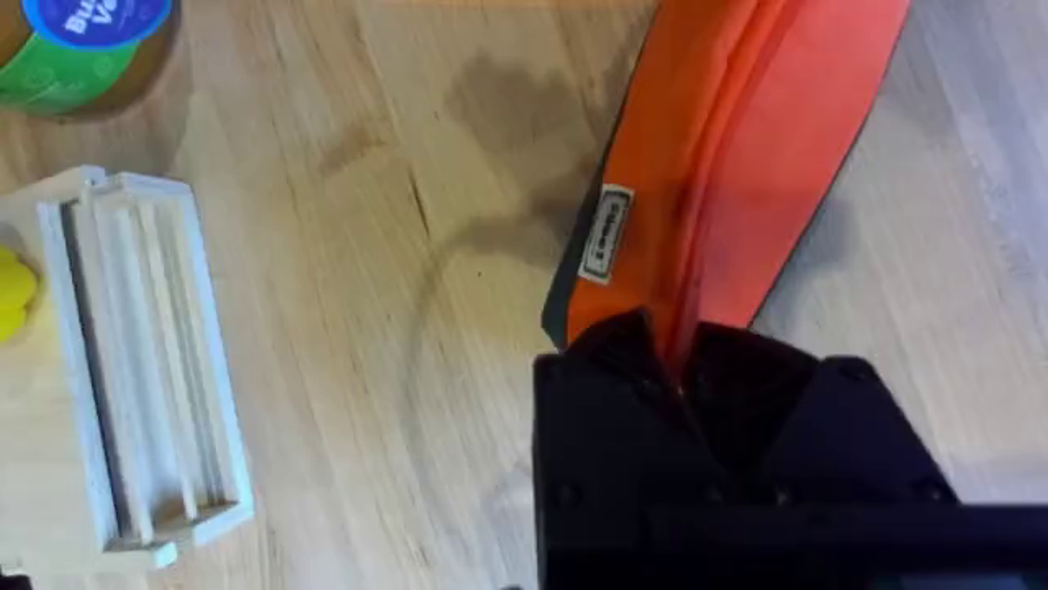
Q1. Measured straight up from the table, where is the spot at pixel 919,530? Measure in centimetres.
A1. 19.7cm

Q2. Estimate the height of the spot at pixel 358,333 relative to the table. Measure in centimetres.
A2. 0.0cm

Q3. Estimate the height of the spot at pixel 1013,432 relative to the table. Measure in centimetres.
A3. 0.0cm

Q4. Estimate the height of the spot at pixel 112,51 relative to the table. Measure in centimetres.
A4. 3.8cm

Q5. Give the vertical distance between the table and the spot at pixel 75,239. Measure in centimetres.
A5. 4.7cm

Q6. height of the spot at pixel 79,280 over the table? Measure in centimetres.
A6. 4.6cm

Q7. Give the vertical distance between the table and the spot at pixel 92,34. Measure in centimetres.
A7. 5.2cm

